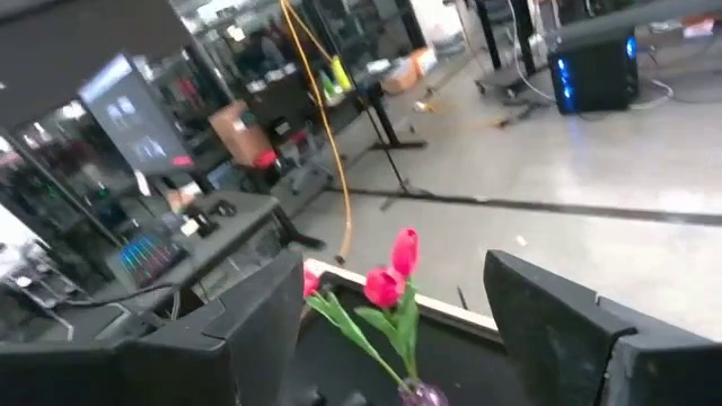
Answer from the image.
Of the computer tower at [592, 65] and the flower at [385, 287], which is physically wider?
A. the flower
B. the computer tower
B

In terms of distance from the camera, is the computer tower closer or farther than the flower?
A. closer
B. farther
B

For a robot that picked up the flower, which way would it carry it to reach the computer tower, left or right in the frame?
A. left
B. right
B

